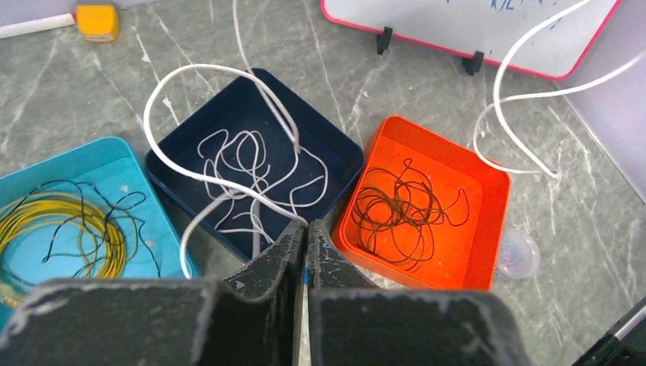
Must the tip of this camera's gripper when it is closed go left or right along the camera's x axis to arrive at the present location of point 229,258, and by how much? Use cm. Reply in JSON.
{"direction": "left", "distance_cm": 10.0}

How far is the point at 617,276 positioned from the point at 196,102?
643 mm

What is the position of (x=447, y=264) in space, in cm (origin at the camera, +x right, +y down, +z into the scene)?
(16.3, 10.3, 42.5)

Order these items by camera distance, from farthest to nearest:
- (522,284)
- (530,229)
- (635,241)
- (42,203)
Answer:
(635,241)
(530,229)
(522,284)
(42,203)

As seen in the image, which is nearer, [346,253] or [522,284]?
[346,253]

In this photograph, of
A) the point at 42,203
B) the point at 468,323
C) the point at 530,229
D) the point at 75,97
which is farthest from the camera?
the point at 530,229

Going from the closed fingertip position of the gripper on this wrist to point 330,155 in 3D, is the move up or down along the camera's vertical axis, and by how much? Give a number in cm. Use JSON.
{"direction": "up", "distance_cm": 5.6}

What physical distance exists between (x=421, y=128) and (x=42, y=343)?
425 millimetres

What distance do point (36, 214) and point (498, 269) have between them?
519 millimetres

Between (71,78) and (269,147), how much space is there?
26.2 cm

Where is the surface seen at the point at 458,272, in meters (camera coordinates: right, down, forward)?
(0.176, 0.113, 0.424)

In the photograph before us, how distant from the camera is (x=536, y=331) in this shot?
1.384 ft

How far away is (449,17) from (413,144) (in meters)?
0.205

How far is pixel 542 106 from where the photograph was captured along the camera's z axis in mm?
554

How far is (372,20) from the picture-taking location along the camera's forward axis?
49.3 cm

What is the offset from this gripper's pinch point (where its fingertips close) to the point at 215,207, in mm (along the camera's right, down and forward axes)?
(-120, 9, 241)

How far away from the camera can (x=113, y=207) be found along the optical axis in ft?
1.191

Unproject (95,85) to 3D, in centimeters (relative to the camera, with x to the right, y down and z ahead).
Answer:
(-28.7, -12.7, 41.2)

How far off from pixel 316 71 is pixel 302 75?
0.076ft

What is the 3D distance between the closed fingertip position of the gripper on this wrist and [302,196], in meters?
0.267

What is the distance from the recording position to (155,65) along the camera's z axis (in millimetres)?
437

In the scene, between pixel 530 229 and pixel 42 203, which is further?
pixel 530 229

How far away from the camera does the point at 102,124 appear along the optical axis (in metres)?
0.398

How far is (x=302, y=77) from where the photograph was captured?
1.564ft

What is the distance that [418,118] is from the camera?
0.494 m

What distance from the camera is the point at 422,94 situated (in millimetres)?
510

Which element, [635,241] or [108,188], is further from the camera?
[635,241]
